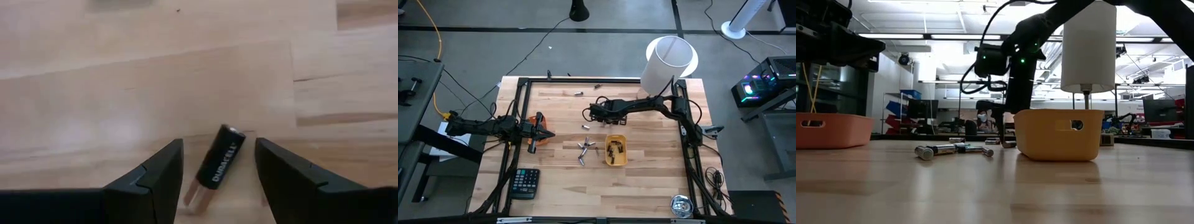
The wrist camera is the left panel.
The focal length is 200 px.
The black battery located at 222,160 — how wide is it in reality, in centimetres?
I'd estimate 1.4 centimetres.

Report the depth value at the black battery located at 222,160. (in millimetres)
I'd say 111 millimetres.

